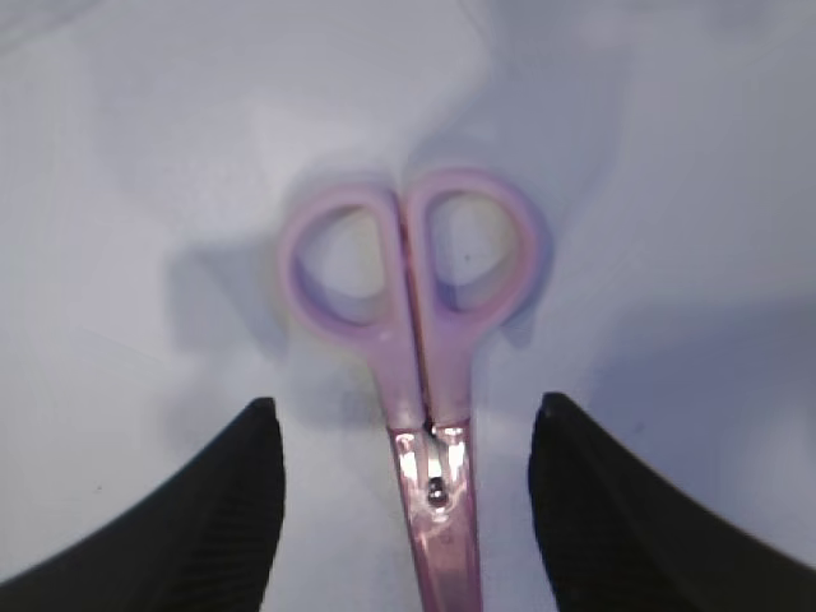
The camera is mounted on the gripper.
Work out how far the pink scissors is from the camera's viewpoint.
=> 5.3 inches
